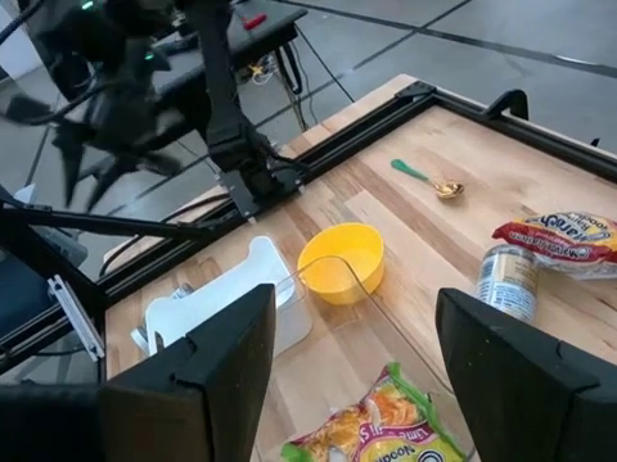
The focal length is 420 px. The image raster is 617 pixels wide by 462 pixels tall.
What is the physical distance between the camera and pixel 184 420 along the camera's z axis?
0.172 feet

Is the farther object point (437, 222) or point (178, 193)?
point (178, 193)

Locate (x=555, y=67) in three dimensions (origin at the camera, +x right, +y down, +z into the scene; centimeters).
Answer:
(134.3, -88.9, 221.3)

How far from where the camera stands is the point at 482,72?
96.44 inches

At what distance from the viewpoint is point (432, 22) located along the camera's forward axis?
3.222 meters

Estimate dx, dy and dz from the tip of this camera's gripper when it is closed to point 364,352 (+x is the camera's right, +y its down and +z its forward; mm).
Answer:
(53, 124, 381)

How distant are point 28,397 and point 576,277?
0.505m

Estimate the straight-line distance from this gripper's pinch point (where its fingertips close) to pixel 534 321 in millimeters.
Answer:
404

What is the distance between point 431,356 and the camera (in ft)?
1.487

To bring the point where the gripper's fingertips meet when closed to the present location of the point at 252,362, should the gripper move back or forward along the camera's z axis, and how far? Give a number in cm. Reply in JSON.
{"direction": "back", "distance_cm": 2.6}

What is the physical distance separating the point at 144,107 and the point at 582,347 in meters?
0.520

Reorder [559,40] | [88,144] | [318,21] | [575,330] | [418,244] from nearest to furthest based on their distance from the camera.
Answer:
[575,330]
[88,144]
[418,244]
[559,40]
[318,21]

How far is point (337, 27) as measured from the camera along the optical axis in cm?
394.1

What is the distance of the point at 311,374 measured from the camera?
49.7 centimetres

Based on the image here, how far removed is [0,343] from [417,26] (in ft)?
11.156

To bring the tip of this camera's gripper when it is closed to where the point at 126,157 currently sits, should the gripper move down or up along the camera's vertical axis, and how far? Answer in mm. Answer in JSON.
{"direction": "up", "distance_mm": 102}

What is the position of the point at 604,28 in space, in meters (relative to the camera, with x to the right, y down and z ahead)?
(1.667, -1.139, 2.284)

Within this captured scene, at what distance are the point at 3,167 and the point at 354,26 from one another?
3.563 meters

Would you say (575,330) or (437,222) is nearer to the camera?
(575,330)

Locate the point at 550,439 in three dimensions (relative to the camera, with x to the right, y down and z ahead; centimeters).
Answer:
(3.7, 3.2, 6.1)

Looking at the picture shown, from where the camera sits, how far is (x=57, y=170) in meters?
3.579

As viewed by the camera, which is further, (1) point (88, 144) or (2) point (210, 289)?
(2) point (210, 289)

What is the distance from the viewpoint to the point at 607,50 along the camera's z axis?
2144mm

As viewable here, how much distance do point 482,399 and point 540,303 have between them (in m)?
0.426

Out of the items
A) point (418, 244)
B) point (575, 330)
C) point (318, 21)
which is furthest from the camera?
point (318, 21)

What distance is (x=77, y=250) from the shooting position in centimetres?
173.6

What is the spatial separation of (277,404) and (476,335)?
0.448 metres
